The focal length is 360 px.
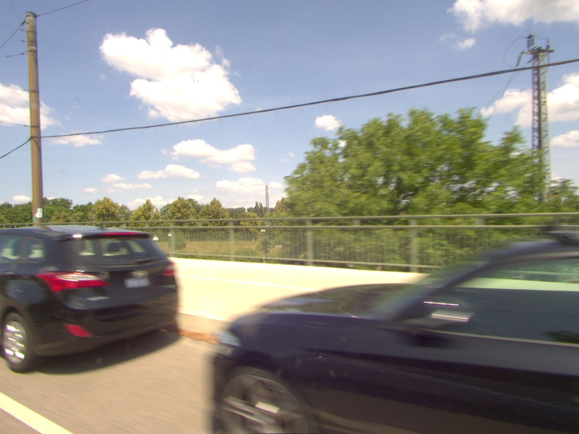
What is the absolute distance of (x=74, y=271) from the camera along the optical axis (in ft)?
11.4

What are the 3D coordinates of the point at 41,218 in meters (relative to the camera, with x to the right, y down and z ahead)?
(-12.59, 0.08, 17.78)

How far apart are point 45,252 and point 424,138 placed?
32.8 feet

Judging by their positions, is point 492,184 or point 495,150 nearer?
point 492,184

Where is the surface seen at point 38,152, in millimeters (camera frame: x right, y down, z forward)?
(-12664, -3158, 17690)

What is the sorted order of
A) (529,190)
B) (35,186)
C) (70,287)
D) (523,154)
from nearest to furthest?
(70,287), (523,154), (529,190), (35,186)

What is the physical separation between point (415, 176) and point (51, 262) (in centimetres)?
939

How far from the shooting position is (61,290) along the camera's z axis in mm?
3409

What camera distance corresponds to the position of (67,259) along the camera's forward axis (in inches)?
143

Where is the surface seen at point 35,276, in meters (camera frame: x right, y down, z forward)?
(-2.54, 0.57, 3.48)

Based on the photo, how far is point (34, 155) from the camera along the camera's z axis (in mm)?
17625

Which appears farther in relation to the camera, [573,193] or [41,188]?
[41,188]

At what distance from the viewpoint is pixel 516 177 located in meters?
12.6

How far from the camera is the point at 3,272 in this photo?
12.6 feet

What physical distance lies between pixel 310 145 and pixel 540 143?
48.5 feet

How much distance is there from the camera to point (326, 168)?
38.9 feet

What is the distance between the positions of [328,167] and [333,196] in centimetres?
228

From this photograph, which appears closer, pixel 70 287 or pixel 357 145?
pixel 70 287

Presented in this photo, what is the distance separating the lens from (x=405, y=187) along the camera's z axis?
11.0 m

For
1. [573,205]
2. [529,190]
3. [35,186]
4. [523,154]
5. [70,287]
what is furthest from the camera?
[35,186]

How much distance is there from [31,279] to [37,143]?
58.2ft

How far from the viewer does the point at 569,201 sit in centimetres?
1273

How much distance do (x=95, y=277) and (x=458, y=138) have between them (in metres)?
10.6
